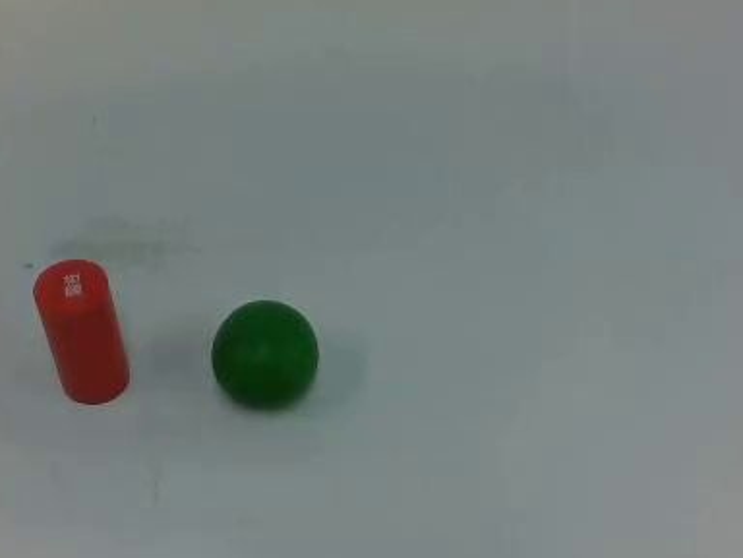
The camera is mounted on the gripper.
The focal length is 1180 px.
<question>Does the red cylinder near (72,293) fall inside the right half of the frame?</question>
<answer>no</answer>
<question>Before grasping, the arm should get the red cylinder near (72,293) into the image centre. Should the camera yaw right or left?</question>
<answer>left</answer>
